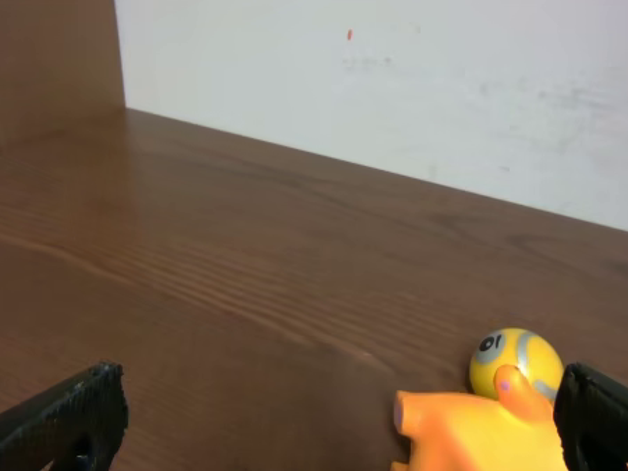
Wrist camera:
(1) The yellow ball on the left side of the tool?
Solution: no
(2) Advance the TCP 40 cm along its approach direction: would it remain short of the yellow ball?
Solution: no
